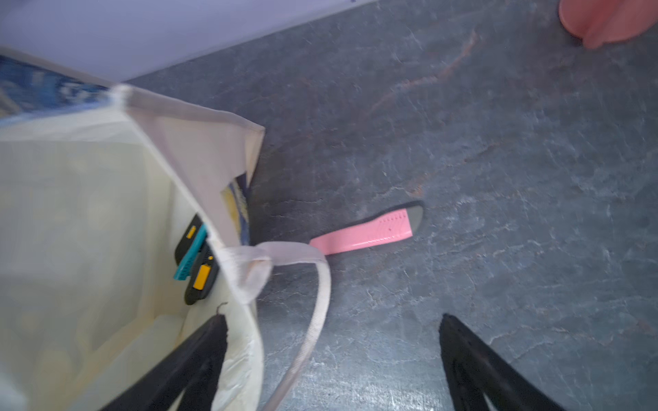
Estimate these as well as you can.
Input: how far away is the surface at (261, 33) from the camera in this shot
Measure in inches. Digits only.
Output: 16.5
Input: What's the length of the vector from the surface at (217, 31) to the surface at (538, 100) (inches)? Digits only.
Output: 20.5
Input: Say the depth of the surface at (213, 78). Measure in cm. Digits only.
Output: 43.3
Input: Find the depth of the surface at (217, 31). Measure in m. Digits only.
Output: 0.432
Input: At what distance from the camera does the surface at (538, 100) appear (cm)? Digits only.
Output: 27.4
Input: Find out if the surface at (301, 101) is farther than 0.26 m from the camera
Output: Yes.
